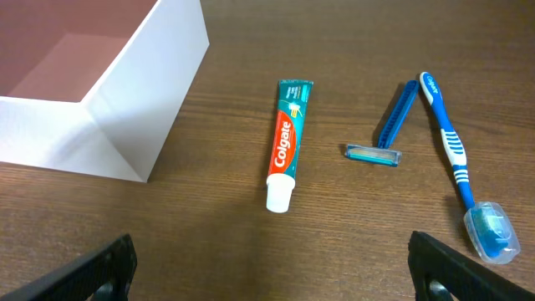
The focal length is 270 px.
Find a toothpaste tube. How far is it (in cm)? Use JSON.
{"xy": [294, 88], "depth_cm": 26.0}
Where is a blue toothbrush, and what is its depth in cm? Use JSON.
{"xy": [489, 227], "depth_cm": 17.3}
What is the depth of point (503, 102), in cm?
26.0
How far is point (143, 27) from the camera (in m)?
0.187
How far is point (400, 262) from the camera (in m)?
0.181
